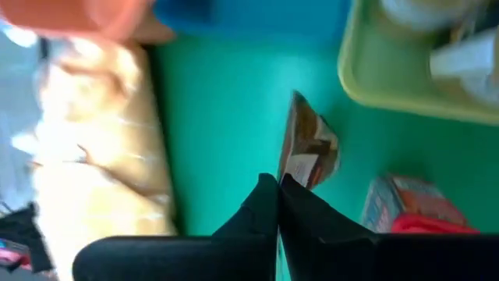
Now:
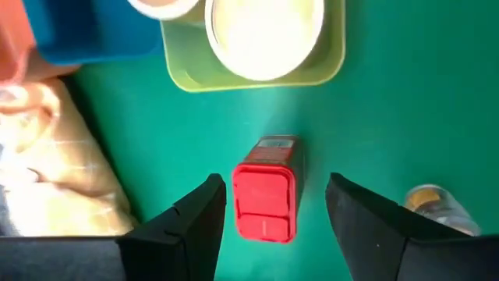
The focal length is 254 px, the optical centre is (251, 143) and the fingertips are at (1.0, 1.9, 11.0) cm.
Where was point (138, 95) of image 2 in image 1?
[237, 87]
